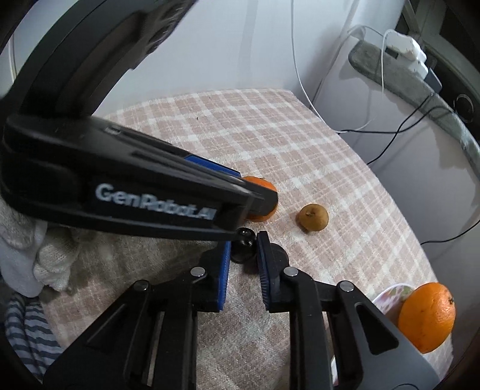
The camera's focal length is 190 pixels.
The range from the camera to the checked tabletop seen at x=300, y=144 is 0.240 meters.
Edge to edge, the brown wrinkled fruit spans 0.028 meters.
